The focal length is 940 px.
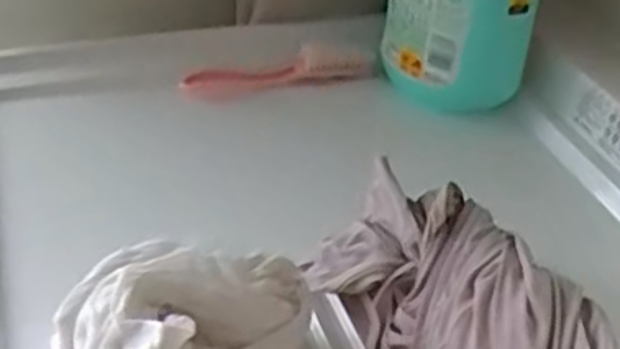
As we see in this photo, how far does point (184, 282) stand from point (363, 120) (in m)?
0.423

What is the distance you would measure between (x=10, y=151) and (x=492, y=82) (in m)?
0.463

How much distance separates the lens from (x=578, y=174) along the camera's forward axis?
0.838 meters

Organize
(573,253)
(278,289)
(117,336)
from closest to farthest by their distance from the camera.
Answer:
(117,336)
(278,289)
(573,253)

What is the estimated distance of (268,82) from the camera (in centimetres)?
92.4

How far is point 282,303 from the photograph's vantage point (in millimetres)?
567

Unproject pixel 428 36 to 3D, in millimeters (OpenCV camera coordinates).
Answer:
(108, -125, 859)

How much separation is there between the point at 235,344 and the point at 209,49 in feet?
1.491

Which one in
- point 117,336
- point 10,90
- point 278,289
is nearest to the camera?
point 117,336

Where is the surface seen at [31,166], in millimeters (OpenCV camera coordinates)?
(-274, -8, 923)

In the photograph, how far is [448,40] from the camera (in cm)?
85.1

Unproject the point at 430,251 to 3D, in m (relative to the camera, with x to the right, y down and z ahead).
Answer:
(0.077, 0.049, 0.595)

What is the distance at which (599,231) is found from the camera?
792 millimetres

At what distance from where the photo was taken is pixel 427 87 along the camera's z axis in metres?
0.897

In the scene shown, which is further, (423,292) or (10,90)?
(10,90)

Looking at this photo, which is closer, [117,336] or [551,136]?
[117,336]

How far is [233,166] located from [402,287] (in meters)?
0.384

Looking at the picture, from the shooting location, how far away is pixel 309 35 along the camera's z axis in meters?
0.948

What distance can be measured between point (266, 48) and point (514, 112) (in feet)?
0.836

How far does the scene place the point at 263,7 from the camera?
3.288 feet

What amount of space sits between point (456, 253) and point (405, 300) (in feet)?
0.143

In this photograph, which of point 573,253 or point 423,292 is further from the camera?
point 573,253

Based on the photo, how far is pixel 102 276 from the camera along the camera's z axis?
538mm
